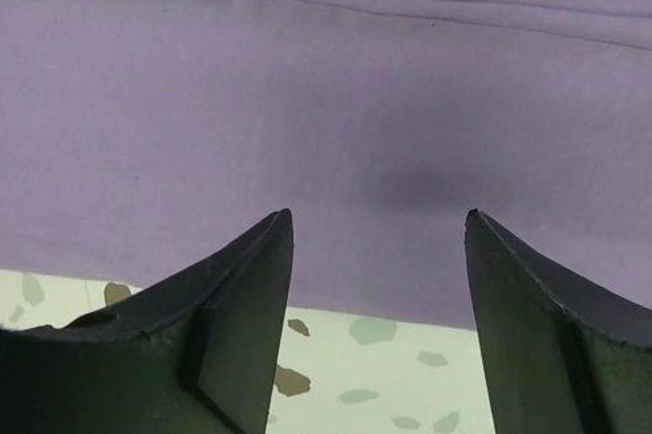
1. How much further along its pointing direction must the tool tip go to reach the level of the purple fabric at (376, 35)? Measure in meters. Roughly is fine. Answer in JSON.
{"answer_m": 0.06}
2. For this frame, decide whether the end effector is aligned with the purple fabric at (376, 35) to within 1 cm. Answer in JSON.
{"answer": false}
